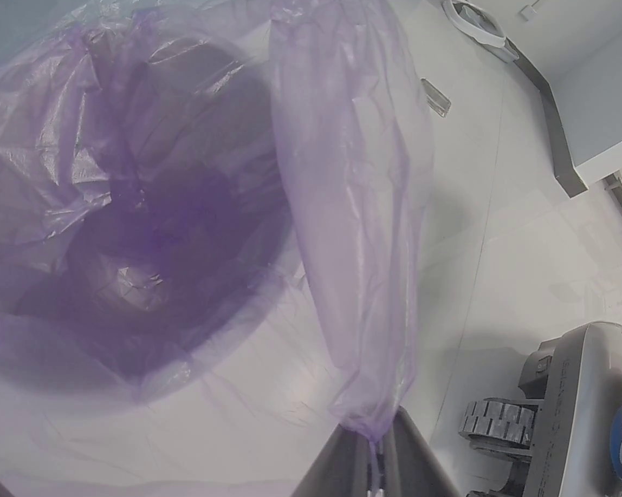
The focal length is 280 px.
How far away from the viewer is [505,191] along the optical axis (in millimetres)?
650

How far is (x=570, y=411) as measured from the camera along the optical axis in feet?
0.673

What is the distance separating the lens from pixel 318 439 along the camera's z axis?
1.013 ft

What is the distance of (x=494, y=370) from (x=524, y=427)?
0.178 metres

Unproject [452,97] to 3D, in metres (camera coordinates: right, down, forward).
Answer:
(0.409, -0.470, 0.722)

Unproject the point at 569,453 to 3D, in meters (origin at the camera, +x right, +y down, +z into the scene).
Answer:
(0.272, 0.229, 0.176)

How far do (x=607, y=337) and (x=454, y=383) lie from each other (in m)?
0.255

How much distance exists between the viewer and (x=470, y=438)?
1.140 feet

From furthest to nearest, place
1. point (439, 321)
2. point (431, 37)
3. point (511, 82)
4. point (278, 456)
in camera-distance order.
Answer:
point (511, 82)
point (431, 37)
point (439, 321)
point (278, 456)

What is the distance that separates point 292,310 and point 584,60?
2141 mm

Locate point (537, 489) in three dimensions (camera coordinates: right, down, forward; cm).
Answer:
(24.1, 27.8, 18.3)

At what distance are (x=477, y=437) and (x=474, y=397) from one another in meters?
0.085

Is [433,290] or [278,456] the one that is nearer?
[278,456]

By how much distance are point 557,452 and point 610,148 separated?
3.677 feet

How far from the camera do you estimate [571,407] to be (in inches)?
8.14

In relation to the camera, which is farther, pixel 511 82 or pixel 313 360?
pixel 511 82

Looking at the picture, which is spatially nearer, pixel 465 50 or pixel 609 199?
pixel 465 50

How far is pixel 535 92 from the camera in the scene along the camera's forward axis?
123.2 cm

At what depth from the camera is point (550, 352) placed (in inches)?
13.64

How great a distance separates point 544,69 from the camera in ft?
3.978

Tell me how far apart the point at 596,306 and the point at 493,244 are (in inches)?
26.33

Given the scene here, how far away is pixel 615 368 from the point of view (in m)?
0.216

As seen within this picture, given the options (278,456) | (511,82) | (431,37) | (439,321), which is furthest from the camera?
(511,82)
